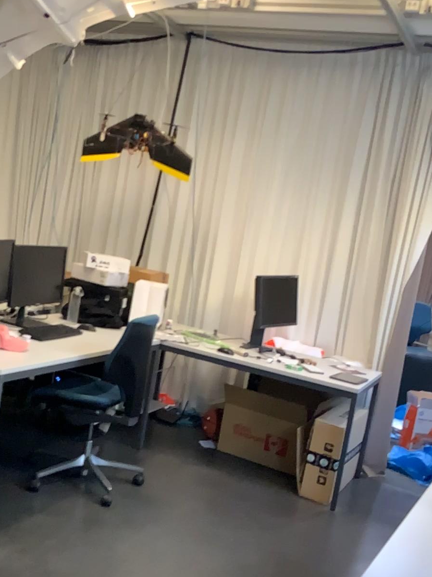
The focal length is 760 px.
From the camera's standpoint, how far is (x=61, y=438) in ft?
15.6

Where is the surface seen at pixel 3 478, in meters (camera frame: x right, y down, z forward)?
(-1.14, 1.02, 4.02)

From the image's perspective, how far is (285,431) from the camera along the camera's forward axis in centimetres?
492

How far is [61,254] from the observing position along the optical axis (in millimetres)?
4538

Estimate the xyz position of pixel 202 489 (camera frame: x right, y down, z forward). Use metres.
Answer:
(-0.08, 1.16, 4.41)

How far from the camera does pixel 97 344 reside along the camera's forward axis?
4.21 metres

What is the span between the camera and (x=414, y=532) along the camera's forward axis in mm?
2307

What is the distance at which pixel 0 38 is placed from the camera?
4.16m

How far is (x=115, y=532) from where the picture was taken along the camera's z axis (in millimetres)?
3580

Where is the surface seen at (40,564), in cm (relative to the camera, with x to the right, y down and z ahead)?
(-73, 115, 312)

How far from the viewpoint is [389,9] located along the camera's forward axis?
4.54 metres

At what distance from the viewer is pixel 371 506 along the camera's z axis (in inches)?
181
